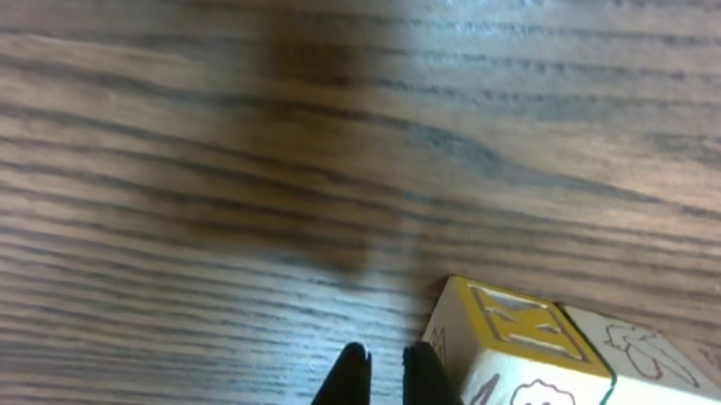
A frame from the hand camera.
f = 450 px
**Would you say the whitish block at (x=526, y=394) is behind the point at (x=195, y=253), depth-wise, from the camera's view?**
No

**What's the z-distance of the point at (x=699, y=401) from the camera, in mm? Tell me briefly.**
Somewhere near 88 mm.

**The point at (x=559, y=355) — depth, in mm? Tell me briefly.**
It's about 89 mm away.

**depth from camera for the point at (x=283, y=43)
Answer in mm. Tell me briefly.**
Its depth is about 93 mm.

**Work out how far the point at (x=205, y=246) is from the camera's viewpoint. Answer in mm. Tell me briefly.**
Looks like 107 mm.

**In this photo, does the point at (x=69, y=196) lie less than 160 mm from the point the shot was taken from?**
Yes

